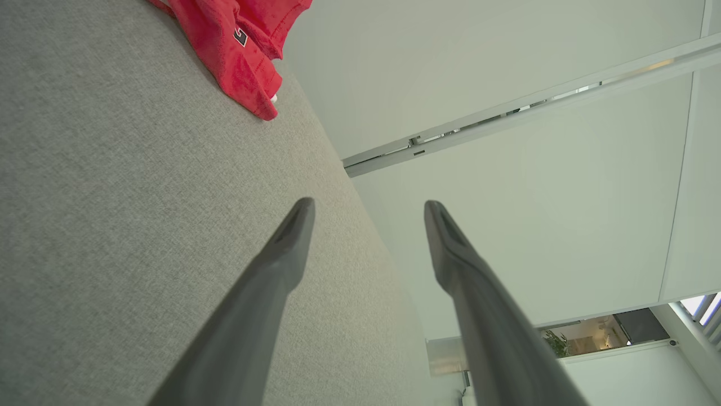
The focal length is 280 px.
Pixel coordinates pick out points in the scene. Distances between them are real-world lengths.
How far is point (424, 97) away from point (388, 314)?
1.884 ft

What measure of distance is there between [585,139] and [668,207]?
440mm

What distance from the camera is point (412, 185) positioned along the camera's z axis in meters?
0.922

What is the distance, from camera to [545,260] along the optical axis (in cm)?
104.5

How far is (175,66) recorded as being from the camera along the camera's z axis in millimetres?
205

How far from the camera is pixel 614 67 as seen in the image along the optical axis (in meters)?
0.682

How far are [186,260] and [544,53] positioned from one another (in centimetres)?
86.6

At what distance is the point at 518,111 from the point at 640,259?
2.693 ft

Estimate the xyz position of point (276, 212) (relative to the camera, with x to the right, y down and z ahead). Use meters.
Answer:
(-0.084, 0.020, 0.269)

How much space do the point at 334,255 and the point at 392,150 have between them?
1.870 ft

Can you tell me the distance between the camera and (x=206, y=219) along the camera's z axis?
7.71 inches

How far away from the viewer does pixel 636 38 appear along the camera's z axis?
0.644 meters

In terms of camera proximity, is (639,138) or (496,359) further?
(639,138)

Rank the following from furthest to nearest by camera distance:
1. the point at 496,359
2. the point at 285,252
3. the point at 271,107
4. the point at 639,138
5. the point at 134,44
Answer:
1. the point at 639,138
2. the point at 271,107
3. the point at 134,44
4. the point at 285,252
5. the point at 496,359

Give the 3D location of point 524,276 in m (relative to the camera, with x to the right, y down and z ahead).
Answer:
(0.659, 0.341, 1.096)

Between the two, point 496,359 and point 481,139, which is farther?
point 481,139

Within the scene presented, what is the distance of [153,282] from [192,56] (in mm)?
182

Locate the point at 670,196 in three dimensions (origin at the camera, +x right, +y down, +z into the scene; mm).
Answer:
(1015, 17, 854)

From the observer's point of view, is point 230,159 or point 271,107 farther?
point 271,107

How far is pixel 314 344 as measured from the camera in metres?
0.271

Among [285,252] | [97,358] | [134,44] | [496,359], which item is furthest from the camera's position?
[134,44]

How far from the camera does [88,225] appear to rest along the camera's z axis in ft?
0.439

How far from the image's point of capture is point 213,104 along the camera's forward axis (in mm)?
231
